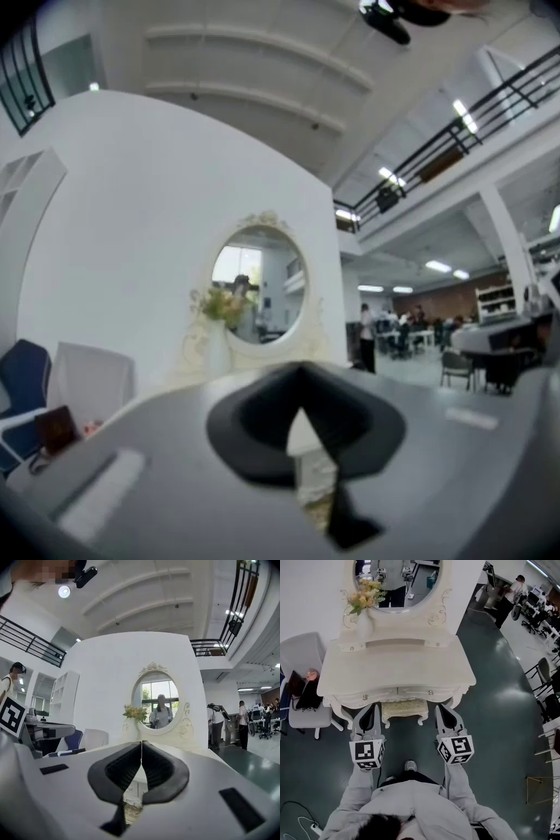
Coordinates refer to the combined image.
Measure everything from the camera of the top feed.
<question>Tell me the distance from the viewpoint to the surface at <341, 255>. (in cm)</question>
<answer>approximately 311.3 centimeters</answer>
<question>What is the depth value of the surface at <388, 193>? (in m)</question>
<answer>approximately 2.664 meters</answer>
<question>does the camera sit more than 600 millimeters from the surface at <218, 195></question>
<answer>yes</answer>
